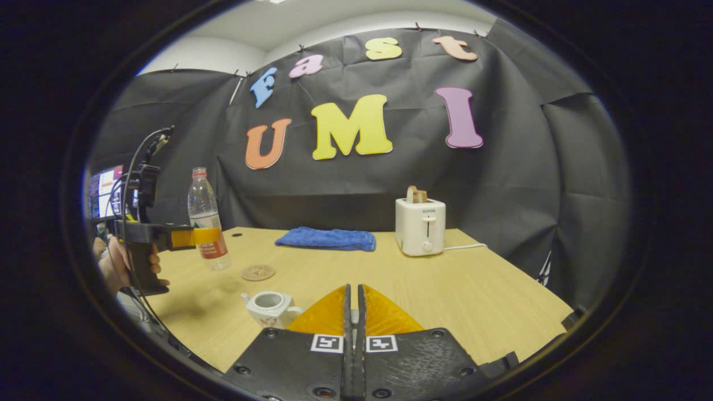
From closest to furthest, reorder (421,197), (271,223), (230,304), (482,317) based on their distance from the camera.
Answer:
(482,317)
(230,304)
(421,197)
(271,223)

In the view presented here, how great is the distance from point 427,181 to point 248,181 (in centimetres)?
91.5

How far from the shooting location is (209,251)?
225 millimetres

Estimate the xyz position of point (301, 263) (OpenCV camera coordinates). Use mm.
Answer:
(-156, 199, 469)

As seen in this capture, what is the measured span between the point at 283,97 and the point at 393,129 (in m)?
0.724

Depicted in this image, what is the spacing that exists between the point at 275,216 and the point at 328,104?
2.267ft

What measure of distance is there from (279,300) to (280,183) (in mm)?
742

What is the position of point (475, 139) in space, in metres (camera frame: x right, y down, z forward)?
(0.442, -0.266, 0.540)

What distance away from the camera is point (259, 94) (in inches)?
36.48

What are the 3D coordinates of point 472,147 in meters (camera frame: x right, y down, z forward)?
(0.431, -0.229, 0.555)

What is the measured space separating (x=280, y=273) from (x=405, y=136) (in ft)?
2.231

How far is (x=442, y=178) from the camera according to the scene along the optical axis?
63.6cm

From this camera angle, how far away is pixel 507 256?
540mm

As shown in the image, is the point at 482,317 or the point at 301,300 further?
the point at 301,300

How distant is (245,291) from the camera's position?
0.291 meters

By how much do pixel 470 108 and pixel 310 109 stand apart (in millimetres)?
742

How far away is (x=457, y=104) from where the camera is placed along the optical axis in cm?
53.4

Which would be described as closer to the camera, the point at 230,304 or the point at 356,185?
the point at 230,304

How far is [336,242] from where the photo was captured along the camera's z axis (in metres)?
0.597

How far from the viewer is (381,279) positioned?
14.62 inches

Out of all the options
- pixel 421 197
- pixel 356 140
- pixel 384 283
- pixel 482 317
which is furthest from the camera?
pixel 356 140

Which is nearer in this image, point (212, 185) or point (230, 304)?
point (230, 304)

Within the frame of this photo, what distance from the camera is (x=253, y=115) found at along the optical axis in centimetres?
93.3
